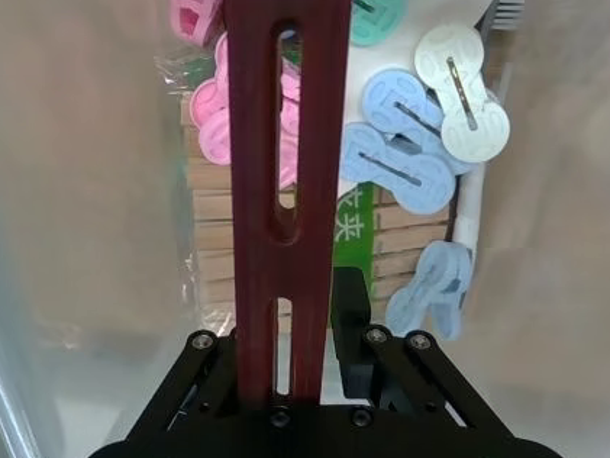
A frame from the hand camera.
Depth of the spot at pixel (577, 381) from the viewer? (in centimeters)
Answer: 32.9
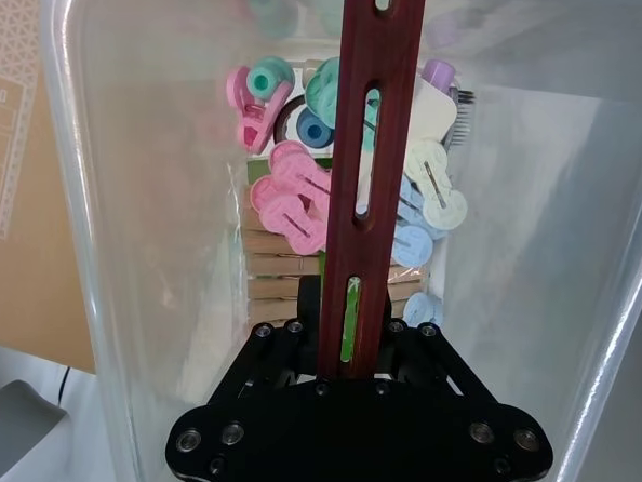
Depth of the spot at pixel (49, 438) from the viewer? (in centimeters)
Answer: 50.4
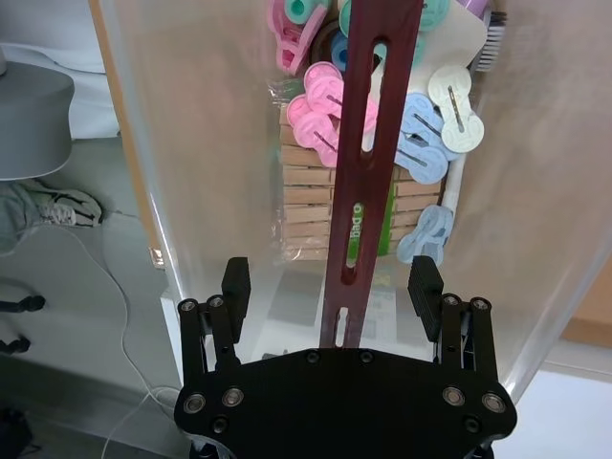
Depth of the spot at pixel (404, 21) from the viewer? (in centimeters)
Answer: 9.6
